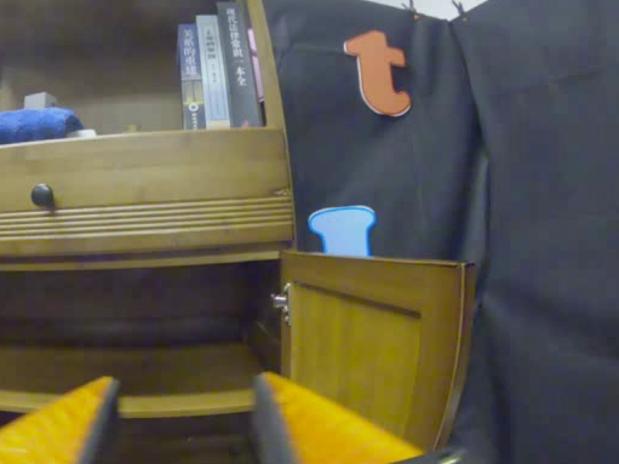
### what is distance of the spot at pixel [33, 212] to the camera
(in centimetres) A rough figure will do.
About 33 centimetres

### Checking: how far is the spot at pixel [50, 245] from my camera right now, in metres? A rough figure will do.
About 0.33 metres

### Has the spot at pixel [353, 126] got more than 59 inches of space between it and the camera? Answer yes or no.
No

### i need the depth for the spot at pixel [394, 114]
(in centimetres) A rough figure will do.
About 98 centimetres

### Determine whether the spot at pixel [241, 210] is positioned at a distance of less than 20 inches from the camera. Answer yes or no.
Yes

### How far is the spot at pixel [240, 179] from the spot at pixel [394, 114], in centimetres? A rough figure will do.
About 71 centimetres

